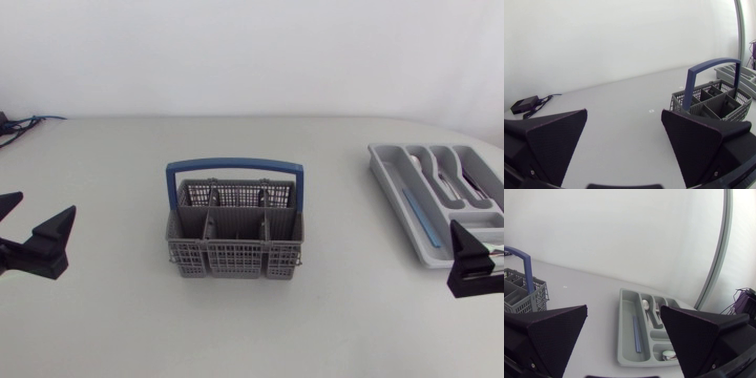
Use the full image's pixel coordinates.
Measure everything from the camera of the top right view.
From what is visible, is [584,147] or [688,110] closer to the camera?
[688,110]

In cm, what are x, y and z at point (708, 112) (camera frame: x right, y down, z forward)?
(18.7, 4.6, 23.8)

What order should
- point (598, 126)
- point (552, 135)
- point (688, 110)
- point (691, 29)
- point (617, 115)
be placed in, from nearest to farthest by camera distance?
point (552, 135), point (688, 110), point (598, 126), point (617, 115), point (691, 29)

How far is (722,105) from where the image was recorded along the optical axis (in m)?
0.273

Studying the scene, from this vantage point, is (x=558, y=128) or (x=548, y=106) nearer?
(x=558, y=128)

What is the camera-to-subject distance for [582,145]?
0.336 m

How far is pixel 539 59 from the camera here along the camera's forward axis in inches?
23.20

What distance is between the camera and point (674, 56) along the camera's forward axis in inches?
30.92

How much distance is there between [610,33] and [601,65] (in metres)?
0.207

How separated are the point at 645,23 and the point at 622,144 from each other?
67.8cm

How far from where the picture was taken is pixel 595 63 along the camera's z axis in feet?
2.284

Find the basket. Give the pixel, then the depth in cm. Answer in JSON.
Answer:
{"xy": [713, 103], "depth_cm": 25.7}

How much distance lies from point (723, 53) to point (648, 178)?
4.159ft

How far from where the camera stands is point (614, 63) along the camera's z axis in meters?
0.722

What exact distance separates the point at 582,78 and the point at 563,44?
0.253m

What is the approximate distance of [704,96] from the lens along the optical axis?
11.86 inches

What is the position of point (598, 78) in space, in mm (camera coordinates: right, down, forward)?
(-201, -99, 745)

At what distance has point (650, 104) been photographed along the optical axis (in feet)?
1.605
